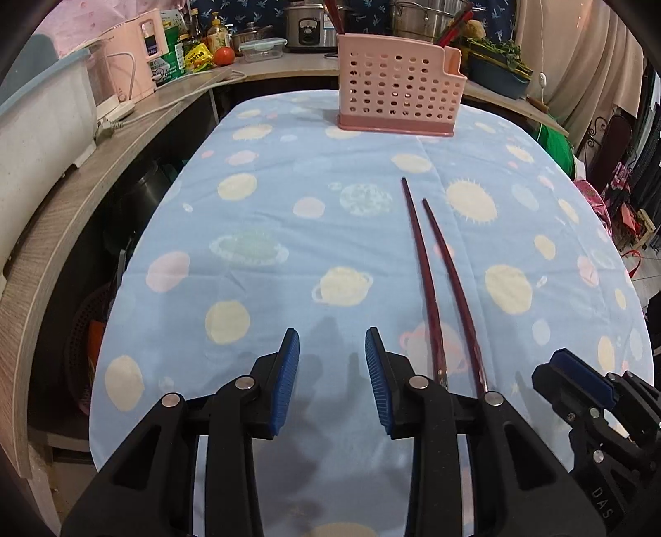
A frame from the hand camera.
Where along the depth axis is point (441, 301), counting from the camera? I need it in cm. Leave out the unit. 17.7
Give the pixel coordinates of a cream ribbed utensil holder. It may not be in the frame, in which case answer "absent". absent
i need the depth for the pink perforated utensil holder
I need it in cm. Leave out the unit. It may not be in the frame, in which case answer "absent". 27.0
